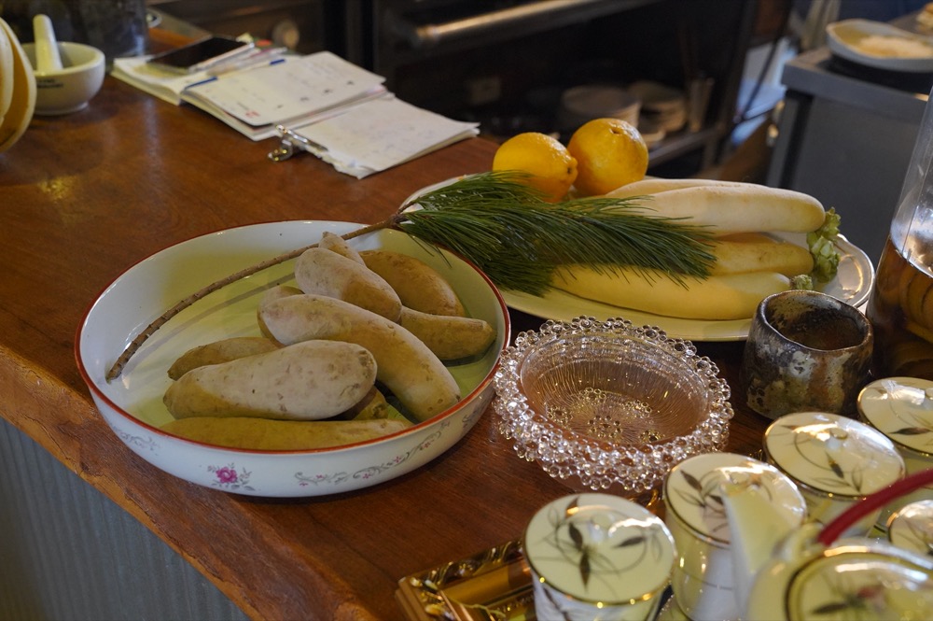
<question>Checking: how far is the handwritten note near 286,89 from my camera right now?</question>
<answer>approximately 152.8 centimeters</answer>
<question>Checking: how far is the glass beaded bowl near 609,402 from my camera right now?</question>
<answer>approximately 91.8 centimeters</answer>
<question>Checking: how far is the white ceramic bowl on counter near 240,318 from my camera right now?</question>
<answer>approximately 102.3 centimeters</answer>
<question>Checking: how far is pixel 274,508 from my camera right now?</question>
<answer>approximately 86.8 centimeters</answer>
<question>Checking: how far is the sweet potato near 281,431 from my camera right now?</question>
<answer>approximately 84.9 centimeters</answer>
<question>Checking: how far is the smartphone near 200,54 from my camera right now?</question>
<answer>approximately 159.0 centimeters</answer>
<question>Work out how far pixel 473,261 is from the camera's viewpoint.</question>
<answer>approximately 103.5 centimeters</answer>
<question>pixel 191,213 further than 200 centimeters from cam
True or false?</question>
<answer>false</answer>
